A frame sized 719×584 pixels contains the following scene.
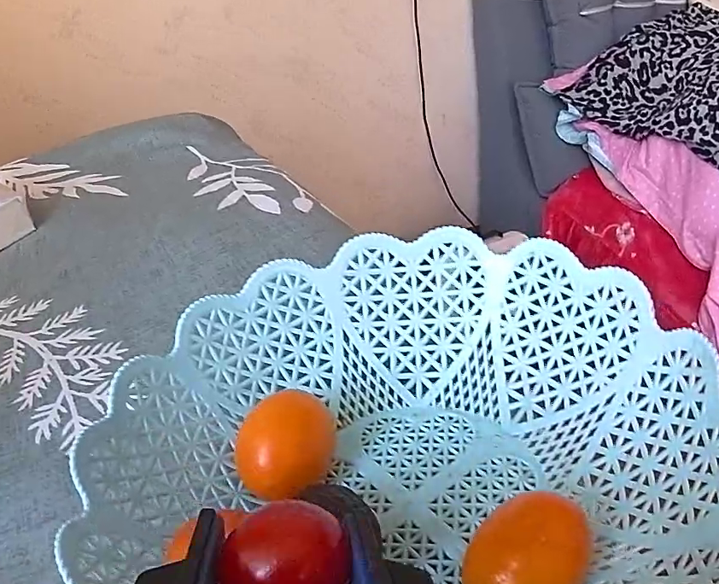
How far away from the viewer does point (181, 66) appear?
45.46 inches

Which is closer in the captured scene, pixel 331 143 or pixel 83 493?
pixel 83 493

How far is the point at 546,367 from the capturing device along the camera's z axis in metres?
0.206

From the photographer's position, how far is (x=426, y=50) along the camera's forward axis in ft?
4.636

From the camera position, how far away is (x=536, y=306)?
0.705ft

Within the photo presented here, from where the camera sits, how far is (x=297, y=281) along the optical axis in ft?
0.780

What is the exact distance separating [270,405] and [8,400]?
0.592 ft

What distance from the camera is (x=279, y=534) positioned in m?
0.097

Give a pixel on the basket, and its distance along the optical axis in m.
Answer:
[455,313], 0.234 m

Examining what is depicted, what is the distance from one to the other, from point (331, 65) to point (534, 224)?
2.372 feet

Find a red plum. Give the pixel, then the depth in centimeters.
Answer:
[284, 563], 9.3 centimeters

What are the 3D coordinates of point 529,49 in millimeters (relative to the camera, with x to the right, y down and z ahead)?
(517, -735, 1395)

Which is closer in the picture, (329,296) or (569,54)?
(329,296)

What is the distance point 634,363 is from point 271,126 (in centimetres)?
128.5

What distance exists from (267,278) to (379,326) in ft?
0.180

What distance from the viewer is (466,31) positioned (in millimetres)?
1434

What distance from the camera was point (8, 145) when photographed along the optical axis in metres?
1.029

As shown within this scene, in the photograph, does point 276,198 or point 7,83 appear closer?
point 276,198

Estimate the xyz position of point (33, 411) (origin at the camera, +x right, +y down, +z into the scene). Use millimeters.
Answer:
(-176, 59, 241)
